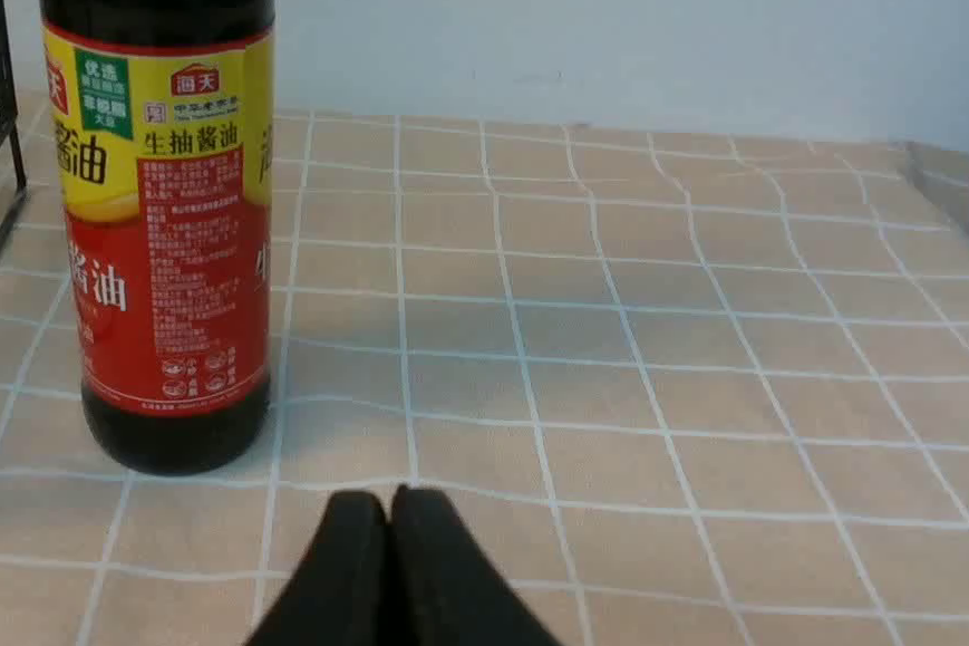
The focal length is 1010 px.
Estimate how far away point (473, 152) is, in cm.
60.1
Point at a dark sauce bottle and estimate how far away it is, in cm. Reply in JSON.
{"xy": [162, 184], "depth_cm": 29.1}
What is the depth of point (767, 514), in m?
0.376
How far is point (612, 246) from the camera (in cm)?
52.6
